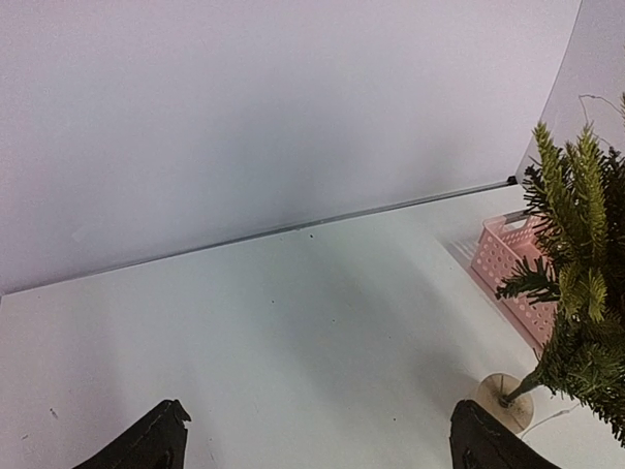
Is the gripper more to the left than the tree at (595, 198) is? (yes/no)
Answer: yes
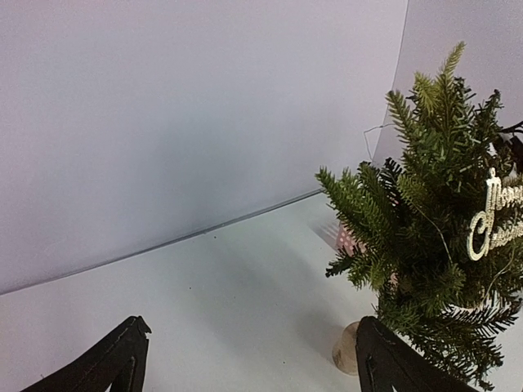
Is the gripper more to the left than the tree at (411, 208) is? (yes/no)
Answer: yes
